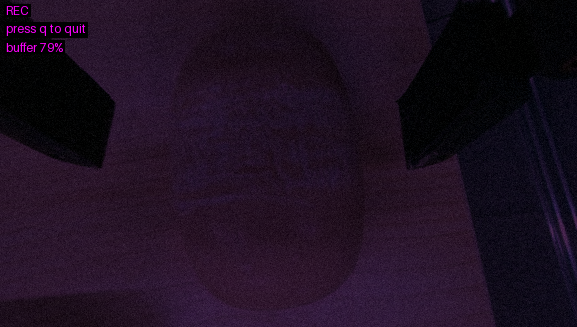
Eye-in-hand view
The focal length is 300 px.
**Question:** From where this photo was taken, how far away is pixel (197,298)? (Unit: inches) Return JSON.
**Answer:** {"result_in": 3.8}

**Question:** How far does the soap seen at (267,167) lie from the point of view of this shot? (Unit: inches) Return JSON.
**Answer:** {"result_in": 3.1}

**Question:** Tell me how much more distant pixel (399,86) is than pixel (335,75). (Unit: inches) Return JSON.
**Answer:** {"result_in": 0.9}

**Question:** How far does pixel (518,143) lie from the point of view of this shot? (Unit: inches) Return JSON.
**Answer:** {"result_in": 30.5}

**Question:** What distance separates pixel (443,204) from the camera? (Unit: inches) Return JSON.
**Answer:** {"result_in": 4.1}

